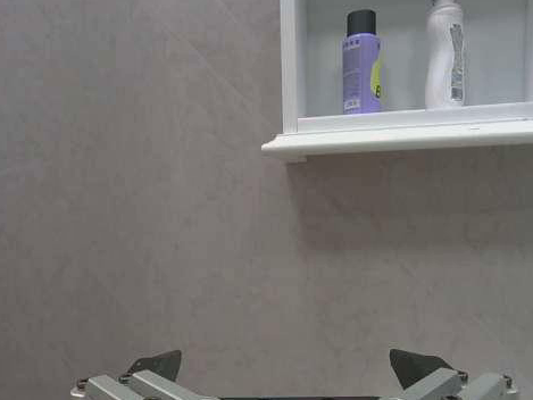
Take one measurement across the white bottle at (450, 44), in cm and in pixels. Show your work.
Physical span: about 3.0 cm
Edge pixels: (431, 44), (463, 44)
Span in pixels = 463 - 431 = 32 px
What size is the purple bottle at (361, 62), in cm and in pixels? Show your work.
Physical span: about 10.1 cm
Edge pixels: (361, 9), (361, 113)
Span in pixels = 113 - 9 = 104 px
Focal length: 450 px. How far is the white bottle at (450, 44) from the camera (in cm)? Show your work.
Depth = focal length * physical span / span in pixels = 450 * 3.0 / 32 = 42.2 cm
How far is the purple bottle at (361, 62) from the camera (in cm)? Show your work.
Depth = focal length * physical span / span in pixels = 450 * 10.1 / 104 = 43.7 cm
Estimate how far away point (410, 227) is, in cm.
59.2
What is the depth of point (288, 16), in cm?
46.7
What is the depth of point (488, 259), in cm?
57.4
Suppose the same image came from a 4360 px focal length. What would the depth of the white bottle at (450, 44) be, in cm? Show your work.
Depth = focal length * physical span / span in pixels = 4360 * 3.0 / 32 = 408.8 cm
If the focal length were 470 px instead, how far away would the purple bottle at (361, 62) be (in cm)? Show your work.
Depth = focal length * physical span / span in pixels = 470 * 10.1 / 104 = 45.6 cm
